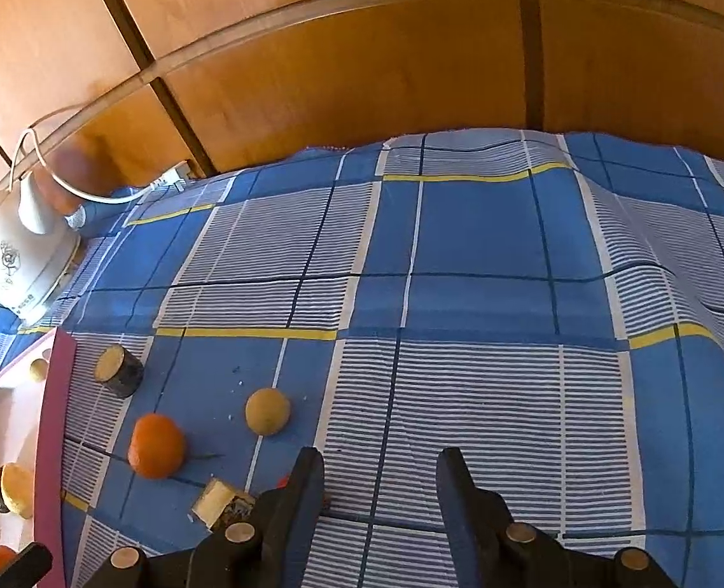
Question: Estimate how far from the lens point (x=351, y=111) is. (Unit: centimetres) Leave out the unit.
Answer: 37.7

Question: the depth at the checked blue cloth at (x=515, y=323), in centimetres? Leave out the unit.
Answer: 21.7

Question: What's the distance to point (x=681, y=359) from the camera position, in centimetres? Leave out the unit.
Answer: 15.3

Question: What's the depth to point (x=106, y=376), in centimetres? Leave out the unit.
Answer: 24.5

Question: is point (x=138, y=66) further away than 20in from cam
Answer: no

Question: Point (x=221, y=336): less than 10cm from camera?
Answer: no

